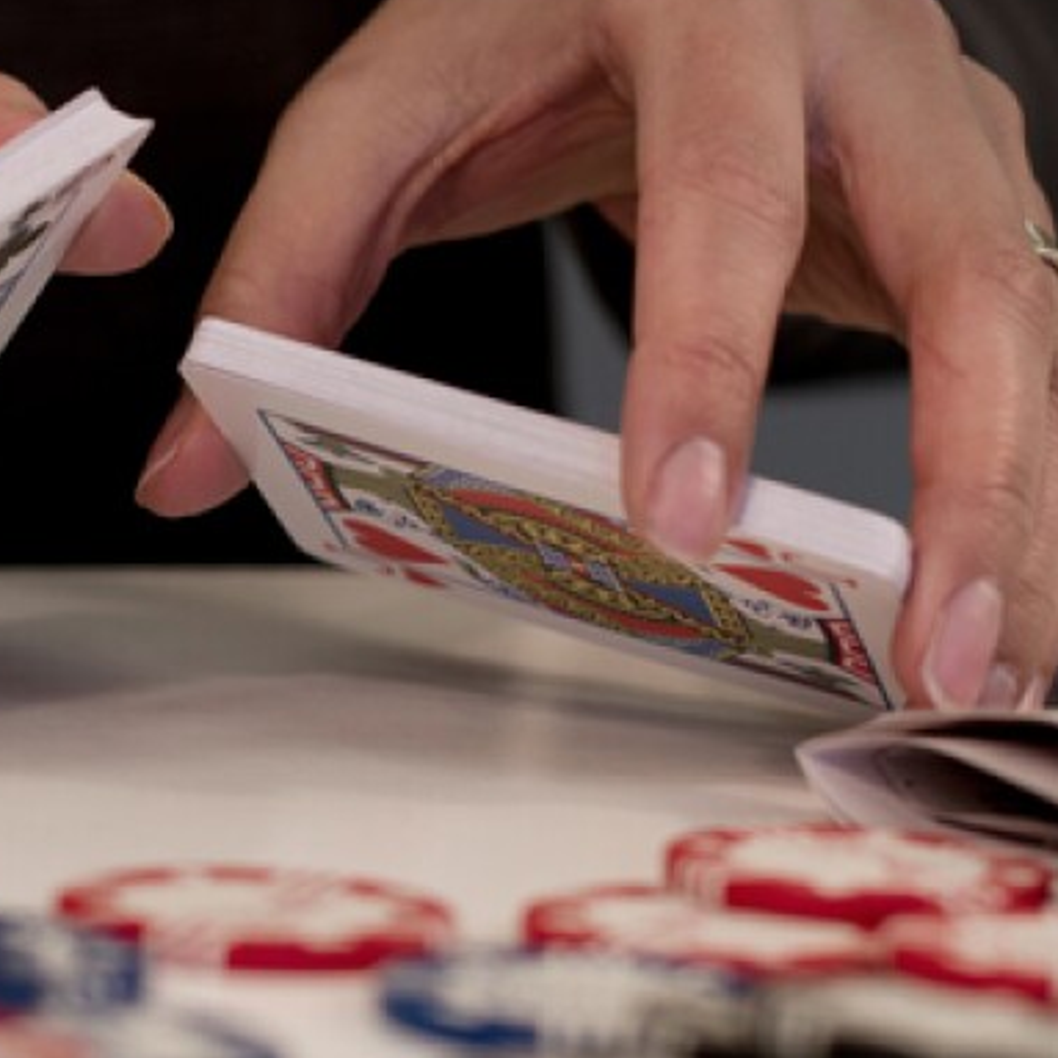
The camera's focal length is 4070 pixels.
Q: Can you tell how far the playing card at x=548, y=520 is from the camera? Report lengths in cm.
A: 48.9 centimeters.
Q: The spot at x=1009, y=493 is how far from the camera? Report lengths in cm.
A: 49.1 centimeters.
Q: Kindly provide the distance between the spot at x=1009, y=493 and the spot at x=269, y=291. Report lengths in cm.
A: 11.0 centimeters.
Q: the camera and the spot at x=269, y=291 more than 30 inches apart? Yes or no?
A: No.
